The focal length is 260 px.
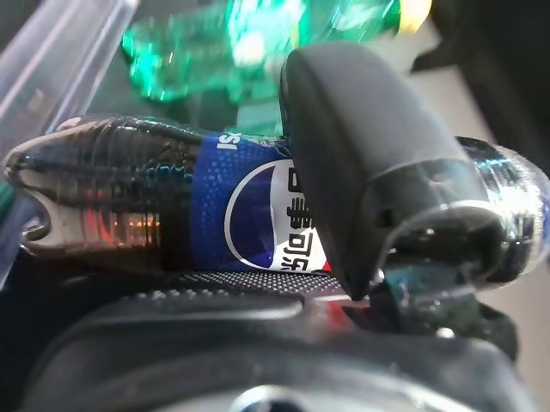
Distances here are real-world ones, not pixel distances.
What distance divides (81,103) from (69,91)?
10mm

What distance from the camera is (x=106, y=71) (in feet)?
0.70

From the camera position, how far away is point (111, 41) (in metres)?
0.22

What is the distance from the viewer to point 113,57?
0.730ft

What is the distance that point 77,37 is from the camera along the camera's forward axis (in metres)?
0.19

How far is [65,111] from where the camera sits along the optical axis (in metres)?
0.17

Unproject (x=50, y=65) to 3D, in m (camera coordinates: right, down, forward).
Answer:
(-0.144, -0.088, 0.164)

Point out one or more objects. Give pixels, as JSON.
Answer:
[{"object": "bottle", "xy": [164, 207]}]

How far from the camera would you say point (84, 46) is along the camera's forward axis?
194 mm

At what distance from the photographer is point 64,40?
177 mm

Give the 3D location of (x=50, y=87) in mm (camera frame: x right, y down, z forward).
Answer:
(-142, -73, 163)

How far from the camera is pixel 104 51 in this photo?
0.700 ft
